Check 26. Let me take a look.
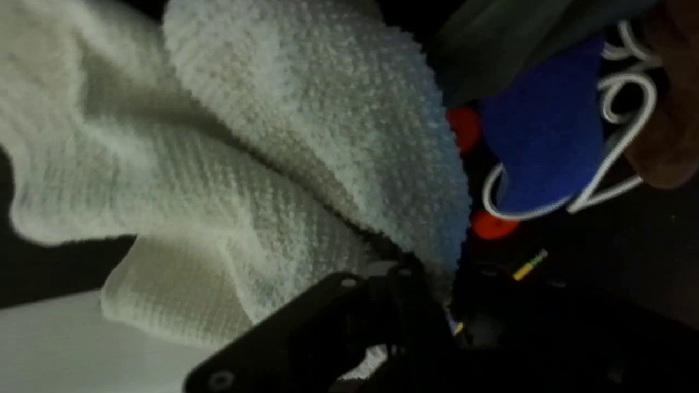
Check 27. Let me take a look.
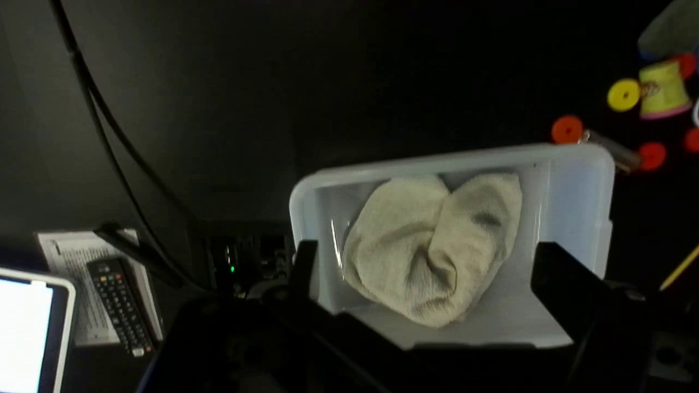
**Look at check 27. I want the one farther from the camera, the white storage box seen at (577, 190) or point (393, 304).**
point (393, 304)

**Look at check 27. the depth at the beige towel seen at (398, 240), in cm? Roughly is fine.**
55

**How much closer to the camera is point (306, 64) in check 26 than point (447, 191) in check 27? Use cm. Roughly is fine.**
40

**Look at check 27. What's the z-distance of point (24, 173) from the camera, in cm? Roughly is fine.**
52

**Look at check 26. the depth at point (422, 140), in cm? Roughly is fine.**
14

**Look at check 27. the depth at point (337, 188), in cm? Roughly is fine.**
54

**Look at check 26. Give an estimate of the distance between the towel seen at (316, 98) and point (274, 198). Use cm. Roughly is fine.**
4

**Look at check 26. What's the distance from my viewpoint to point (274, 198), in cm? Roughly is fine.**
15

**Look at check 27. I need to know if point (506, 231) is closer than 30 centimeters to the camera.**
No.

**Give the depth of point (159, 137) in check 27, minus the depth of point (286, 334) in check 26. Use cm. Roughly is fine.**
41

